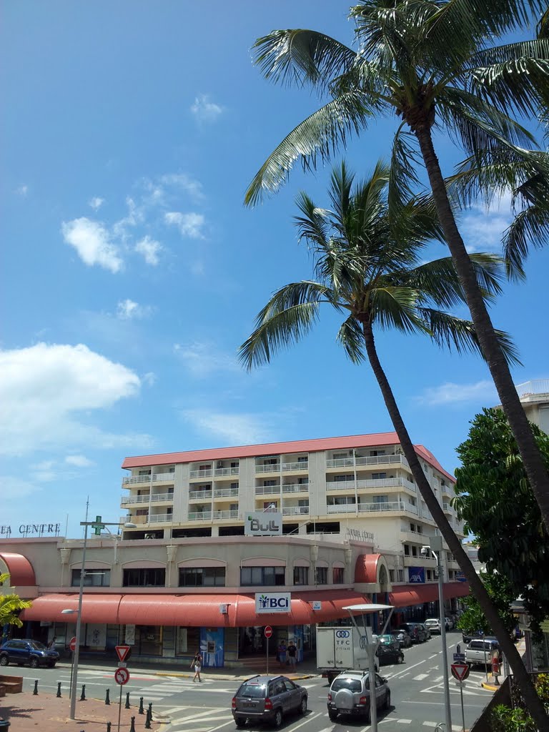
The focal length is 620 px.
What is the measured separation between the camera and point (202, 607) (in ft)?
118

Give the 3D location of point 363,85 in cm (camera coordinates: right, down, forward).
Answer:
(168, -530, 1168)

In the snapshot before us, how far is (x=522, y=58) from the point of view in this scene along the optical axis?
9805 millimetres

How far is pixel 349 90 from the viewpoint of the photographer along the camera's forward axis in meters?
11.9

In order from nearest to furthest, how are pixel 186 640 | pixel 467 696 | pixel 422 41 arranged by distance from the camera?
pixel 422 41 → pixel 467 696 → pixel 186 640

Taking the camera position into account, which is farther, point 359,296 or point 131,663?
point 131,663

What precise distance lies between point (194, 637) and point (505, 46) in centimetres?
3562

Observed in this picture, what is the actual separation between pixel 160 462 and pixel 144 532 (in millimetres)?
8105

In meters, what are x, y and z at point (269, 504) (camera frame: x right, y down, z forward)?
(-0.56, 14.52, 64.94)

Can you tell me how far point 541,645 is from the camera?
17.4 m

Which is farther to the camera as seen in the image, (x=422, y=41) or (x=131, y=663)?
(x=131, y=663)

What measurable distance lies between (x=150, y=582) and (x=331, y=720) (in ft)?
67.3

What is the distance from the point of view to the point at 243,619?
34781mm

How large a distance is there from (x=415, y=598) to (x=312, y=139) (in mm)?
52068

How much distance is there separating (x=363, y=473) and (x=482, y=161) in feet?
171

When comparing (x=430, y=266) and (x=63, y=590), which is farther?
(x=63, y=590)

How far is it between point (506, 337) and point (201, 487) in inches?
2248

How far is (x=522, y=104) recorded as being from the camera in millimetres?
10406

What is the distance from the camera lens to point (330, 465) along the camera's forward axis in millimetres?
62344

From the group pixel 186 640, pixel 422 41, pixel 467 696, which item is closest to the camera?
pixel 422 41

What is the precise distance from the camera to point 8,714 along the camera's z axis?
2241 centimetres

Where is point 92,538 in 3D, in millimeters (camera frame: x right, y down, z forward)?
(-12846, 12190, 43688)

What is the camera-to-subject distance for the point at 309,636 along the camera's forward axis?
4084 centimetres
